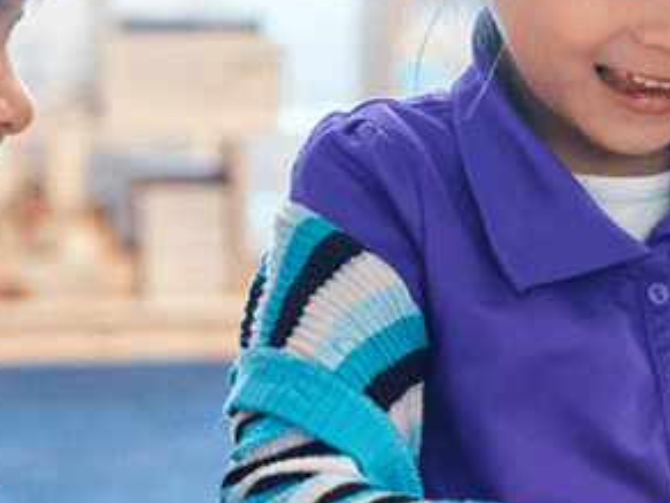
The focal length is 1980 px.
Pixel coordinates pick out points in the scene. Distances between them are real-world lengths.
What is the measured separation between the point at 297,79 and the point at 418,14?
53cm

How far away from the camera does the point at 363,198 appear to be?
34.9 inches

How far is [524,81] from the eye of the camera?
94cm

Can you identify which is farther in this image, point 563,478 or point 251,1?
point 251,1

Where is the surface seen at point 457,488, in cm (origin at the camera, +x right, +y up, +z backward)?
(6, -11, -90)

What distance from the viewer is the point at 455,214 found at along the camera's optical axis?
895 millimetres

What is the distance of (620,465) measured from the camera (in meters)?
0.88

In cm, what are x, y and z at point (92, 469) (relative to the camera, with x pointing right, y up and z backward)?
(-35, -32, -294)

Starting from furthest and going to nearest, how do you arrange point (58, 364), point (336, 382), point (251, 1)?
point (251, 1), point (58, 364), point (336, 382)

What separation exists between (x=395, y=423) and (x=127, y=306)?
9.94 ft

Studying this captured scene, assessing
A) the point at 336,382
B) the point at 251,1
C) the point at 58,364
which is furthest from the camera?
the point at 251,1

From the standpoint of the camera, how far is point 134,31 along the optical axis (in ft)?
12.8

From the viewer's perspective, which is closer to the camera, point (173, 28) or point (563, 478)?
point (563, 478)

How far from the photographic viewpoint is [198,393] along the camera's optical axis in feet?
11.5

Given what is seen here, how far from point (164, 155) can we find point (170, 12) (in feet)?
1.02

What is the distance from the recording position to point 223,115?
3864mm

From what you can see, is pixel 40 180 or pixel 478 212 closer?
pixel 478 212

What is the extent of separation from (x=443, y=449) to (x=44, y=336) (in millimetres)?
3022

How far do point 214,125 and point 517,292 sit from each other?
9.83ft

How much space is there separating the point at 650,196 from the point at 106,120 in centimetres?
301

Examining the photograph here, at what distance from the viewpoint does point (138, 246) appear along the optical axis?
3.98 meters

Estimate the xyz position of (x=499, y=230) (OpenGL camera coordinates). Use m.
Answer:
(0.07, 0.01, -0.88)

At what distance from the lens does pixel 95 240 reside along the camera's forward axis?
395 cm
